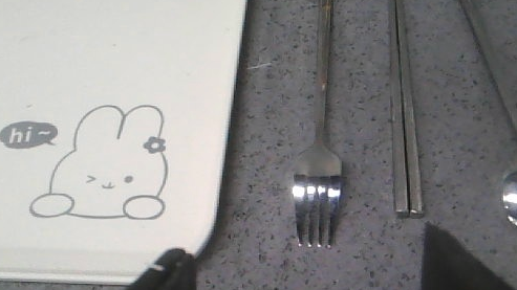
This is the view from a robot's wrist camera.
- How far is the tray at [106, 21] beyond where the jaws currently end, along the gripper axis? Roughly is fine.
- 10 in
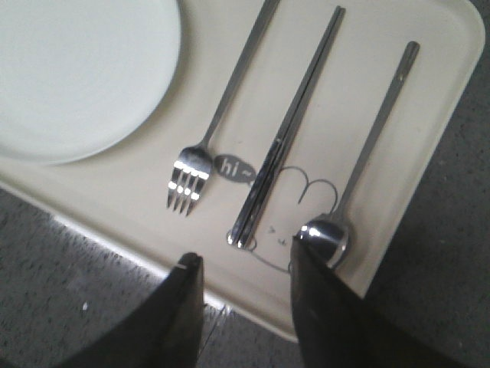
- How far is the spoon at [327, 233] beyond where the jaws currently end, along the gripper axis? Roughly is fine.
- 5 in
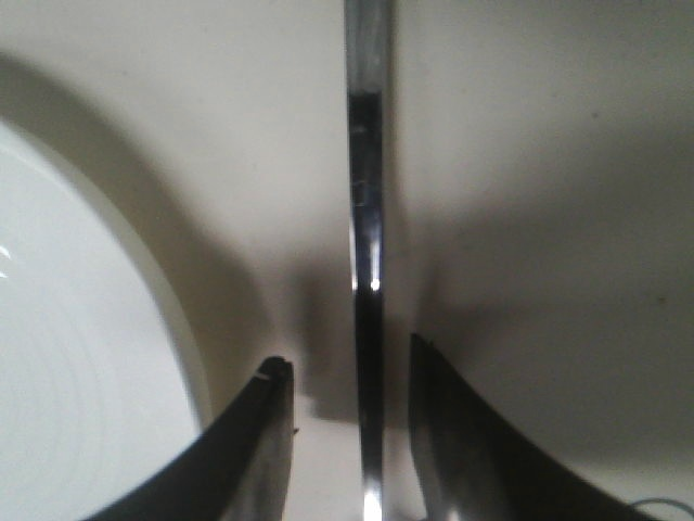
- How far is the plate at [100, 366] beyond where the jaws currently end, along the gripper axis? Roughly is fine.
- 1 in
